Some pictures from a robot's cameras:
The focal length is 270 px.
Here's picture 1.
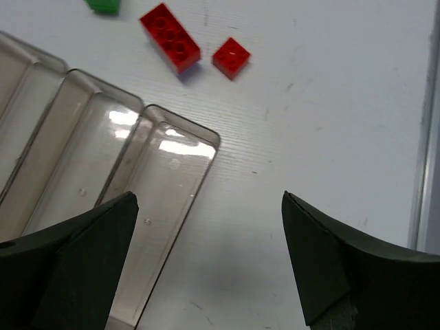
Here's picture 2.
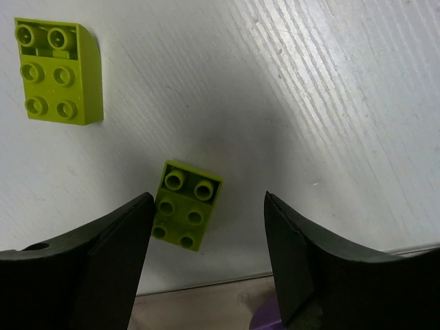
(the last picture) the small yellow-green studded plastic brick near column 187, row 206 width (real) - 3.1 centimeters.
